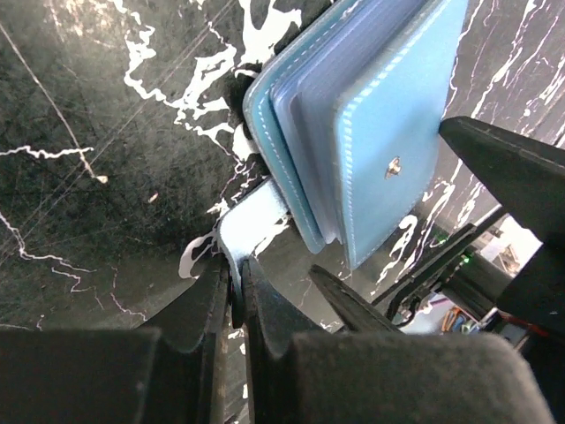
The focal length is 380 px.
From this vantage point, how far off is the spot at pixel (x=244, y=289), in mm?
108 mm

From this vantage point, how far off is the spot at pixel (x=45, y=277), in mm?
98 mm

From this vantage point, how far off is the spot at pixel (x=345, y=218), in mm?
132 mm

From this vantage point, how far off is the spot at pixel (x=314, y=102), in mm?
97 mm

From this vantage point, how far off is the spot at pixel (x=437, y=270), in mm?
429 mm

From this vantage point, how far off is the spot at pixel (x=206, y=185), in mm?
119 mm

